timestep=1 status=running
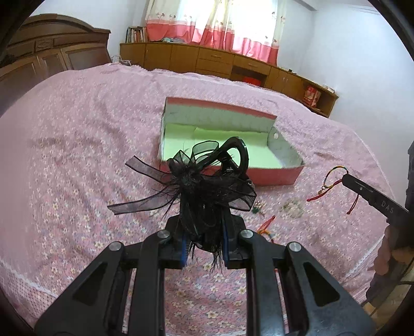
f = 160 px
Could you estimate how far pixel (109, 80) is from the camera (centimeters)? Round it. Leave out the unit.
53
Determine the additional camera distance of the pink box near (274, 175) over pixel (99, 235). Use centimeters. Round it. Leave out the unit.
10
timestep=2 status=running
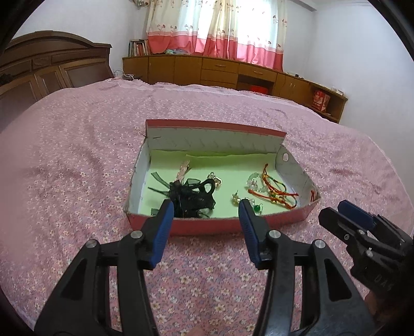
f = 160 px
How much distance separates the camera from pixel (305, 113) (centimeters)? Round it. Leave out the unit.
78
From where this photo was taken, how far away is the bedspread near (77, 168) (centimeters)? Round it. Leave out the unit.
24
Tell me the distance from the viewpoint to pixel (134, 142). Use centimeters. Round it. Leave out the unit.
34
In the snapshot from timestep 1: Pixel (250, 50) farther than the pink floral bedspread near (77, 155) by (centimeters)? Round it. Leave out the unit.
172
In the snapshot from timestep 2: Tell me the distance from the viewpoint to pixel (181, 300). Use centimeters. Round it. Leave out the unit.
12
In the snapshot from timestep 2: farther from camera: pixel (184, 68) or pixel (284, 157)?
pixel (184, 68)
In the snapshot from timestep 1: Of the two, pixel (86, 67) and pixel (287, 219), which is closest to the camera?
pixel (287, 219)
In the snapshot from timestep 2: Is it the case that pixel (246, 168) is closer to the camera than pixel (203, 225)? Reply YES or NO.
NO
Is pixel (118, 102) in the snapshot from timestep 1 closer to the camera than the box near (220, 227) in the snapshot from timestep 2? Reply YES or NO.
NO
